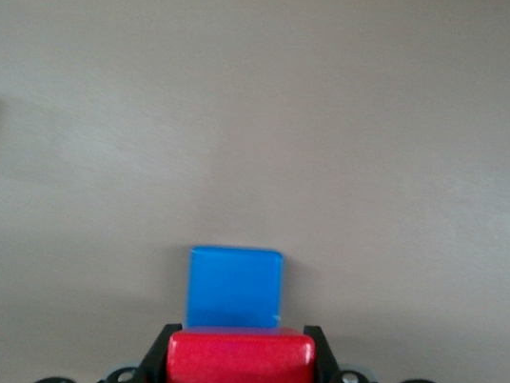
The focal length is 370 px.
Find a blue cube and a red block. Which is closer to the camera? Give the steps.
Blue cube: at (235, 288), depth ≈ 20.3 cm
Red block: at (239, 382), depth ≈ 12.6 cm
Depths: 12.6 < 20.3
Answer: red block
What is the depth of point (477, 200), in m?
0.255
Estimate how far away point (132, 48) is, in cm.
25.2
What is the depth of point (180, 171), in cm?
24.9
